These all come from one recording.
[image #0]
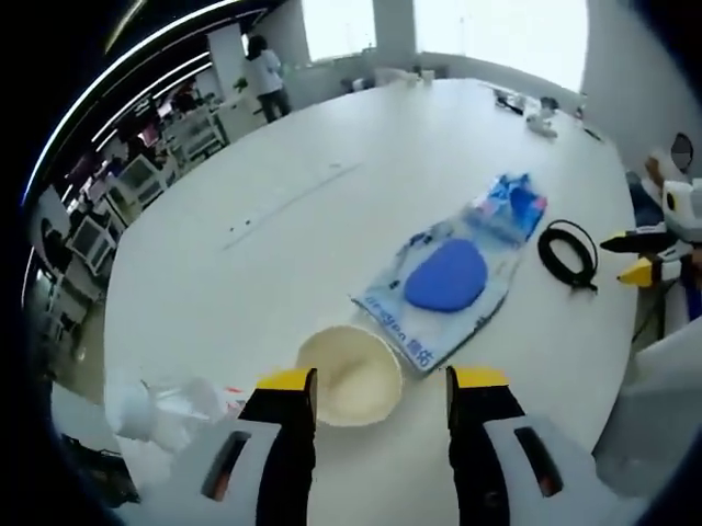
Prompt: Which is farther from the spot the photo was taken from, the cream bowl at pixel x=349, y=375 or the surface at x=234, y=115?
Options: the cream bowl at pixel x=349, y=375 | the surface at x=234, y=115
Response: the surface at x=234, y=115

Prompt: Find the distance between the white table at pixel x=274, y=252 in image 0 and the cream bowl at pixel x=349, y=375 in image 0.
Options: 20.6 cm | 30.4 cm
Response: 20.6 cm

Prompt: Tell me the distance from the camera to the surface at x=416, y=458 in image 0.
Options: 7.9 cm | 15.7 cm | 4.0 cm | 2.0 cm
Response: 15.7 cm

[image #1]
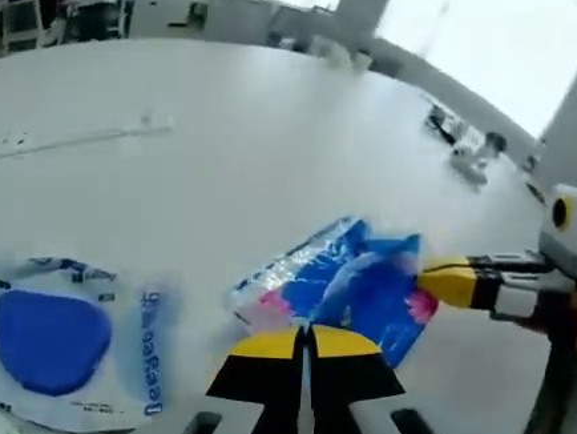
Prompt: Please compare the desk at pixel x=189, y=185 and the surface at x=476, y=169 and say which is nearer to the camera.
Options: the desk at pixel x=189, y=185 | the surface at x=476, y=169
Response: the desk at pixel x=189, y=185

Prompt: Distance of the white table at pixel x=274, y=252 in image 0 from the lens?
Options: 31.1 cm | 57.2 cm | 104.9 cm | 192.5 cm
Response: 31.1 cm

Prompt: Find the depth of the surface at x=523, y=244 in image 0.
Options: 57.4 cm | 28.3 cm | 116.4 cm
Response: 28.3 cm

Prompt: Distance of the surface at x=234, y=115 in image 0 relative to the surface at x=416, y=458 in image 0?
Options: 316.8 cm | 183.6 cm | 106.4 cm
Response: 316.8 cm

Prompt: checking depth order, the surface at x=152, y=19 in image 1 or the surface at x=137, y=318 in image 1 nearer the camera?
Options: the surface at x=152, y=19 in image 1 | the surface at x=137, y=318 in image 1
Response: the surface at x=137, y=318 in image 1

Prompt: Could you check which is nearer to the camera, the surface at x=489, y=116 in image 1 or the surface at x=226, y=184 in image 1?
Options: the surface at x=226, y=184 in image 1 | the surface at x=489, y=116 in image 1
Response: the surface at x=226, y=184 in image 1

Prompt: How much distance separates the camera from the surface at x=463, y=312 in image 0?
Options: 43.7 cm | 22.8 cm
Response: 22.8 cm

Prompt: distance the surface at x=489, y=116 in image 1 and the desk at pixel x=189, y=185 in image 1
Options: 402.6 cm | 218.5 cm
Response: 218.5 cm

